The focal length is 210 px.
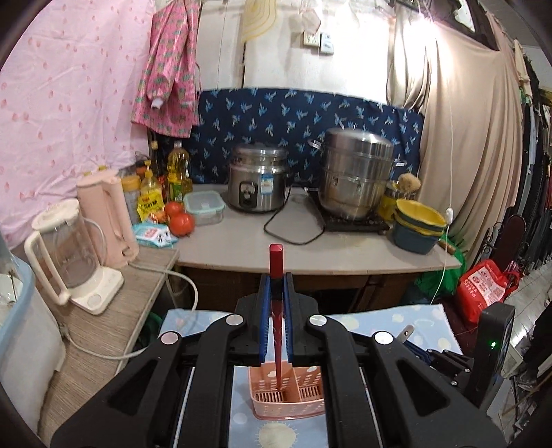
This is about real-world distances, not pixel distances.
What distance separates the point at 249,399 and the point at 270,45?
1350 millimetres

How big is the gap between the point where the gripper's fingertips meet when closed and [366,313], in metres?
0.456

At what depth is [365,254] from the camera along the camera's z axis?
0.663 metres

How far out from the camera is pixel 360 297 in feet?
2.808

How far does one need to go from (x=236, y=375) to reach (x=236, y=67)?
1235 millimetres

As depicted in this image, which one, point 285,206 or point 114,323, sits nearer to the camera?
point 114,323

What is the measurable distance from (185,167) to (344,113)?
78.0cm

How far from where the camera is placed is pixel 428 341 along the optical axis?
368 millimetres

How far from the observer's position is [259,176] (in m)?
0.763

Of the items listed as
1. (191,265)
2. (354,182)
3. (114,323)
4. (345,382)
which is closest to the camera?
(345,382)

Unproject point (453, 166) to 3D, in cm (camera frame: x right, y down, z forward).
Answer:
(94.4, -30.5, 80.9)

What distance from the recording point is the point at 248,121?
91.9cm

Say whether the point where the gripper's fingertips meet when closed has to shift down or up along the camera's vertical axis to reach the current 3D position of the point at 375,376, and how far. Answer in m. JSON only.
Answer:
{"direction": "down", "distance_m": 0.016}

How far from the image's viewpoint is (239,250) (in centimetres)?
63.5

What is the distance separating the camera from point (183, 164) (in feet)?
2.580

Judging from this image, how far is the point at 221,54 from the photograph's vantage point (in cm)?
82.4

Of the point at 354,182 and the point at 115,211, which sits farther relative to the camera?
the point at 354,182

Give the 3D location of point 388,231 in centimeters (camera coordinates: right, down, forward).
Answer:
(48.1, 3.4, 81.8)

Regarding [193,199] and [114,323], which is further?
[193,199]

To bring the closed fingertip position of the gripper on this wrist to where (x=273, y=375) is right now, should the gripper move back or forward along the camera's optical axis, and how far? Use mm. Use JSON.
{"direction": "forward", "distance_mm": 120}

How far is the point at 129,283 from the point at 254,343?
50.4 centimetres

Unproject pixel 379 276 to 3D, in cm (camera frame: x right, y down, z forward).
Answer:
(43.2, 22.2, 79.4)

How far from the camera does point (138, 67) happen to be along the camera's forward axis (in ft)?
1.912

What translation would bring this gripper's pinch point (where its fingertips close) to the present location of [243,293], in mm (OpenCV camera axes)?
(-125, 232, 646)

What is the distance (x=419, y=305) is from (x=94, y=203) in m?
0.893

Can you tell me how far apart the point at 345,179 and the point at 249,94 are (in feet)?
1.959

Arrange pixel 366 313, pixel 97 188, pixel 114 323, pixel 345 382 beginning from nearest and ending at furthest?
pixel 345 382 < pixel 114 323 < pixel 97 188 < pixel 366 313
